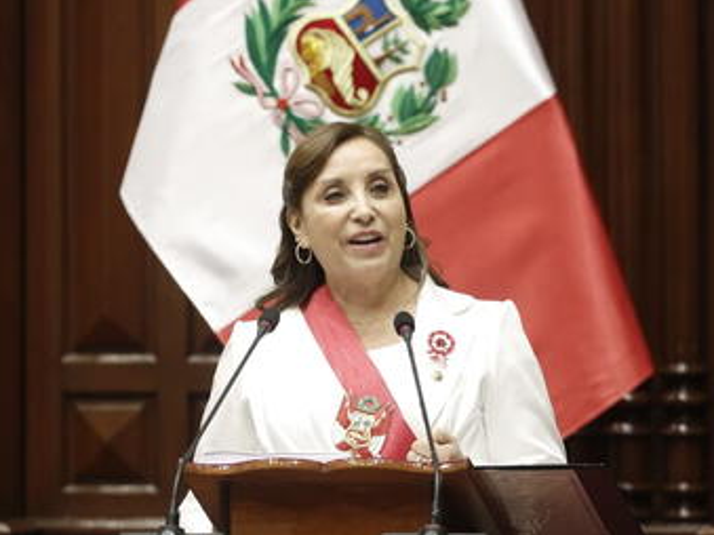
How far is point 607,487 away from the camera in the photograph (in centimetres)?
733

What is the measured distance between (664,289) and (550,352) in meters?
0.73

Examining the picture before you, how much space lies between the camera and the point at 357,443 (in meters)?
8.35

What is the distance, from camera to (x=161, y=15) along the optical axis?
36.5 ft

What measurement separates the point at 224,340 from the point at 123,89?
1047mm

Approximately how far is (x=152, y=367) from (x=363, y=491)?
3841 millimetres

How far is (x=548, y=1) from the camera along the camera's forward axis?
35.7 feet

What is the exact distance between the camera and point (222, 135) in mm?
10429

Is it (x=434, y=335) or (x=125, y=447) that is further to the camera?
(x=125, y=447)

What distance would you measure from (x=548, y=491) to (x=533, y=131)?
304 cm

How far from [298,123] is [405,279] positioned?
1.66m

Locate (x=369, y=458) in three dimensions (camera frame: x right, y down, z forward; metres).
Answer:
(0.02, 0.32, 7.53)

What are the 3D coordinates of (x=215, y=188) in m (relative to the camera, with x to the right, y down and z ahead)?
(-0.32, -0.18, 10.38)

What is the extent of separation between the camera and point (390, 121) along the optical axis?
10460mm

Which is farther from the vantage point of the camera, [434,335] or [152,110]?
[152,110]

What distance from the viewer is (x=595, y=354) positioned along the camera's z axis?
394 inches

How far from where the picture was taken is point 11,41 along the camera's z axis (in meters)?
11.0

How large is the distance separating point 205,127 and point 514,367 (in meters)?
1.92

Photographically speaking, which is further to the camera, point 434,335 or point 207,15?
point 207,15

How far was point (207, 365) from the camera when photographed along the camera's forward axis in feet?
36.2

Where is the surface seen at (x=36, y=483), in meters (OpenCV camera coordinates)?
(-0.78, 0.53, 11.09)
